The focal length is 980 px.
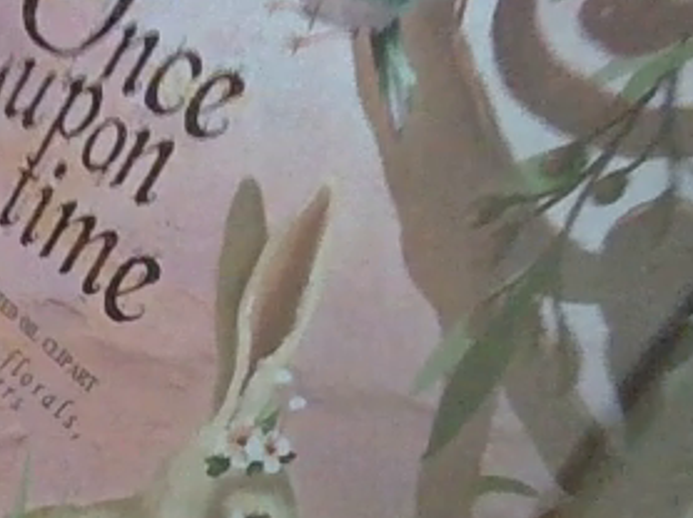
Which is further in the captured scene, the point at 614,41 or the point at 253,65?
the point at 253,65

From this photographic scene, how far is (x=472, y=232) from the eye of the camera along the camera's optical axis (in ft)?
0.384

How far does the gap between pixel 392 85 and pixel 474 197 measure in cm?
2.0

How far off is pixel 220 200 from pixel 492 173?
0.125 feet

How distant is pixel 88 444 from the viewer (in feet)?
0.439

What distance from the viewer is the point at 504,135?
119 mm

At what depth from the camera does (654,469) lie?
5.06 inches

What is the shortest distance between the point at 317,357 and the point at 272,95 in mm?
38

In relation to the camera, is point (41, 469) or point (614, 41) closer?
point (614, 41)

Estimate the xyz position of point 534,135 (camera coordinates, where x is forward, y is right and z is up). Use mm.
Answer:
(117, 21, 14)

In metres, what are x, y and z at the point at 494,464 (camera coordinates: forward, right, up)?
(0.108, 0.016, -0.023)

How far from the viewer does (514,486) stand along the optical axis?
0.106 m

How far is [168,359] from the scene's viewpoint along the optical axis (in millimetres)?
132

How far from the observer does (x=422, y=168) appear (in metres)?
0.122

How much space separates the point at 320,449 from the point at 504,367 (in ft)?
0.080

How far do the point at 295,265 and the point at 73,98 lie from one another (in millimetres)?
53

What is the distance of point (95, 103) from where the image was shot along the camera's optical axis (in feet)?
0.500

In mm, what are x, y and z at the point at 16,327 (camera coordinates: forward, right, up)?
(147, -51, -10)

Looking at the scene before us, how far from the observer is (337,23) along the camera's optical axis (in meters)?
0.135

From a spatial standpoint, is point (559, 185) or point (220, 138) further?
point (220, 138)

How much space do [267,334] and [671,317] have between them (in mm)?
48
